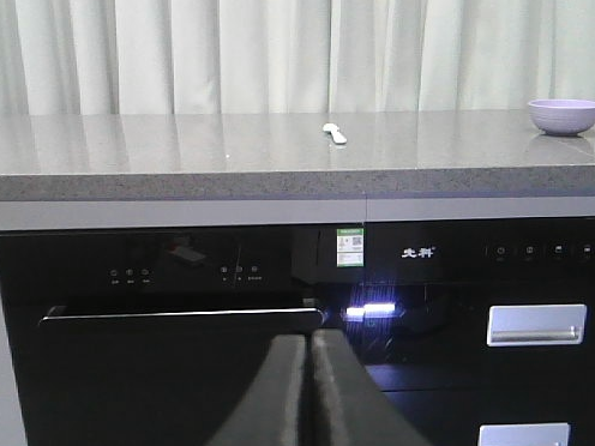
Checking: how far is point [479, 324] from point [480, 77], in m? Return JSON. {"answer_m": 0.742}
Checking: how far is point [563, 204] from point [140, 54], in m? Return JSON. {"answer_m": 1.042}
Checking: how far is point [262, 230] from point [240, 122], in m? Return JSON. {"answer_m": 0.488}
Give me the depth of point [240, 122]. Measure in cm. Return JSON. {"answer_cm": 135.7}
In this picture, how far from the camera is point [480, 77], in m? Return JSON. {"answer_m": 1.490}
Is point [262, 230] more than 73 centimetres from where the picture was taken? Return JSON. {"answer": true}
